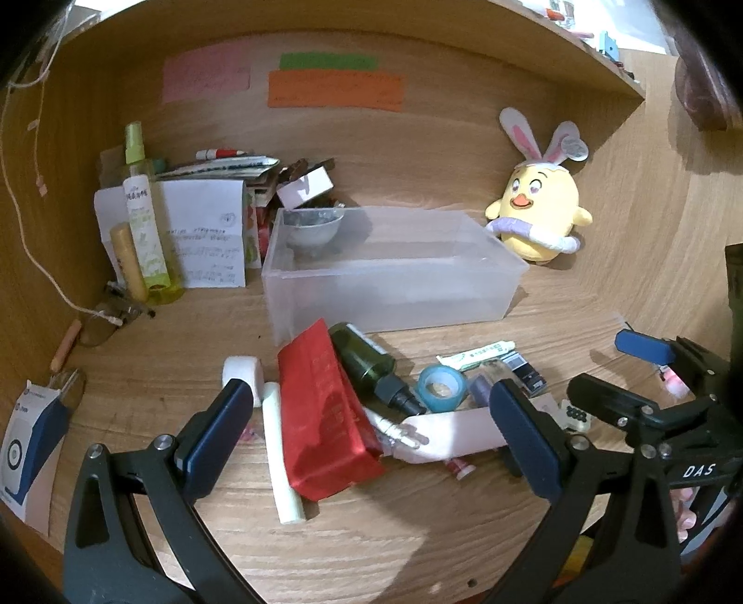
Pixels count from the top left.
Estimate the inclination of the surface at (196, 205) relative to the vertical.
approx. 2 deg

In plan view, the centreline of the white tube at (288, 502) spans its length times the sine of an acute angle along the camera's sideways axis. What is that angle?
approx. 21 deg

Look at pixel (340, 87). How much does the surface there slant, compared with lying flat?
approx. 89 deg

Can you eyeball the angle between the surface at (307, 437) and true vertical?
approx. 55 deg

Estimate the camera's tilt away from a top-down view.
approx. 54 deg

